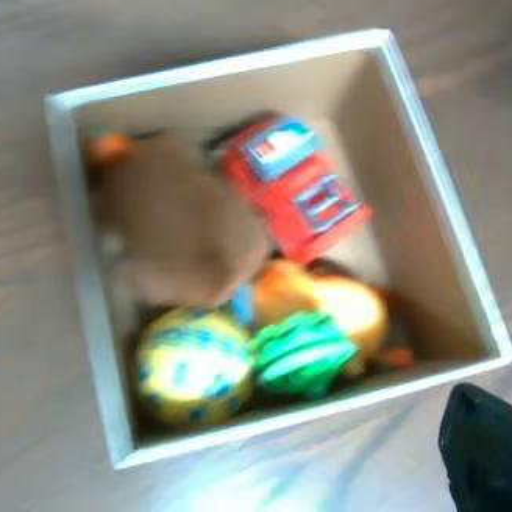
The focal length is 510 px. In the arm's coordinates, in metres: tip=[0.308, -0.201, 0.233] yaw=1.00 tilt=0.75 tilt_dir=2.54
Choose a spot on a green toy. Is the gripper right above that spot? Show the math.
Green toy: pixel (295, 352)
Going straight down, the gripper lands at: (181, 395)
Offset right in the image ≈ 0.057 m
Offset up in the image ≈ 0.021 m
Image right, in the arm's axes = (cos(yaw), sin(yaw)) = (cos(1.00), sin(1.00)) = (0.540, 0.841)
Image up, in the arm's axes = (-sin(yaw), cos(yaw)) = (-0.841, 0.540)
Move = offset right × image right + offset up × image up = 0.057 × (0.540, 0.841) + 0.021 × (-0.841, 0.540) = (0.013, 0.059) m
Target = tip + move = (0.308, -0.201) + (0.013, 0.059) = (0.321, -0.142) m
Length of the move = √(0.013² + 0.059²) = 0.060 m
Lined up (within 0.02 m)? 0.060 ≥ 0.02, so no
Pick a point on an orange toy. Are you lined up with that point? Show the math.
Orange toy: pixel (337, 302)
Going straight down, the gripper lands at: (181, 395)
Offset right in the image ≈ 0.088 m
Offset up in the image ≈ 0.050 m
Image right, in the arm's axes = (cos(yaw), sin(yaw)) = (cos(1.00), sin(1.00)) = (0.540, 0.841)
Image up, in the arm's axes = (-sin(yaw), cos(yaw)) = (-0.841, 0.540)
Move = offset right × image right + offset up × image up = 0.088 × (0.540, 0.841) + 0.050 × (-0.841, 0.540) = (0.005, 0.101) m
Target = tip + move = (0.308, -0.201) + (0.005, 0.101) = (0.313, -0.100) m
Length of the move = √(0.005² + 0.101²) = 0.101 m
Lined up (within 0.02 m)? 0.101 ≥ 0.02, so no
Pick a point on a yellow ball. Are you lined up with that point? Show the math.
Yellow ball: pixel (192, 364)
Going straight down, the gripper lands at: (181, 395)
Offset right in the image ≈ 0.005 m
Offset up in the image ≈ 0.015 m
Image right, in the arm's axes = (cos(yaw), sin(yaw)) = (cos(1.00), sin(1.00)) = (0.540, 0.841)
Image up, in the arm's axes = (-sin(yaw), cos(yaw)) = (-0.841, 0.540)
Move = offset right × image right + offset up × image up = 0.005 × (0.540, 0.841) + 0.015 × (-0.841, 0.540) = (-0.010, 0.012) m
Target = tip + move = (0.308, -0.201) + (-0.010, 0.012) = (0.298, -0.189) m
Length of the move = √((-0.010)² + 0.012²) = 0.016 m
Lined up (within 0.02 m)? 0.016 < 0.02, so yes
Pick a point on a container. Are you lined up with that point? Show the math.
Container: pixel (439, 217)
Going straight down, the gripper lands at: (181, 395)
Offset right in the image ≈ 0.130 m
Offset up in the image ≈ 0.088 m
Image right, in the arm's axes = (cos(yaw), sin(yaw)) = (cos(1.00), sin(1.00)) = (0.540, 0.841)
Image up, in the arm's axes = (-sin(yaw), cos(yaw)) = (-0.841, 0.540)
Move = offset right × image right + offset up × image up = 0.130 × (0.540, 0.841) + 0.088 × (-0.841, 0.540) = (-0.004, 0.157) m
Target = tip + move = (0.308, -0.201) + (-0.004, 0.157) = (0.304, -0.044) m
Length of the move = √((-0.004)² + 0.157²) = 0.157 m
Lined up (within 0.02 m)? 0.157 ≥ 0.02, so no
